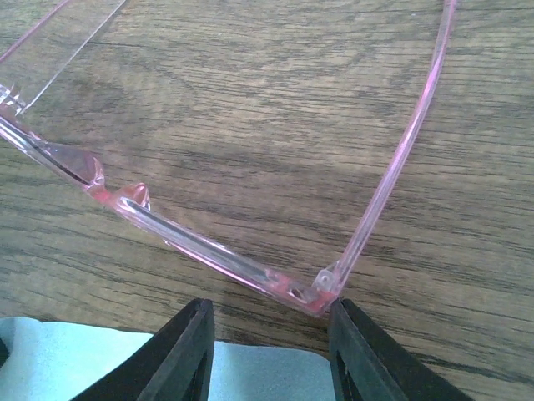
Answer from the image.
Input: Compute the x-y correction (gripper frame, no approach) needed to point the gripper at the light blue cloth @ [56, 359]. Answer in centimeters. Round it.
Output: 8 centimeters to the left, 3 centimeters down
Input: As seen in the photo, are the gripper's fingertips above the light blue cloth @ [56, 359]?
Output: yes
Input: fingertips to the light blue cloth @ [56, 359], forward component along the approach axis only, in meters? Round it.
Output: 0.01 meters
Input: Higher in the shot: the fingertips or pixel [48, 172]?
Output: pixel [48, 172]
